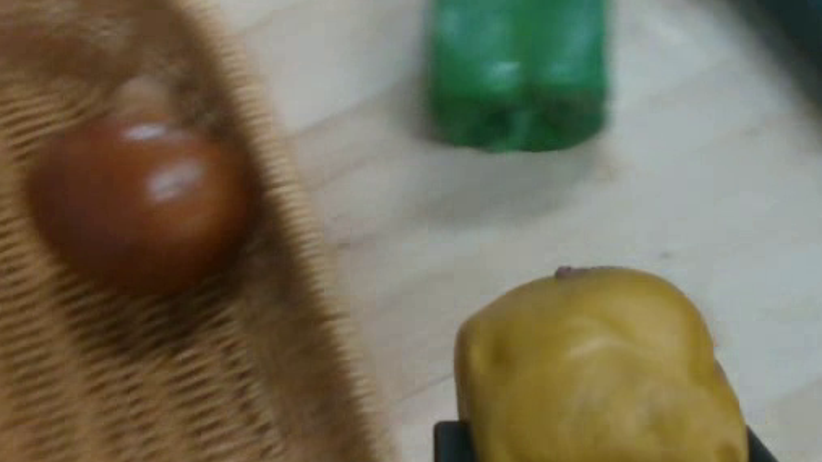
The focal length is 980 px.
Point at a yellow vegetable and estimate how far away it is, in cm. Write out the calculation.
Pixel: (599, 404)
Edge pixels: (475, 445), (746, 445)
Size in the image = 746 - 475 = 271 px
Real size ≈ 4.2 cm
Depth = focal length × real size / size in the image = 980 × 4.2 / 271 = 15.2 cm
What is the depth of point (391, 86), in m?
0.375
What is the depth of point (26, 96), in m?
0.384
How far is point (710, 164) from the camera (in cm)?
36.2
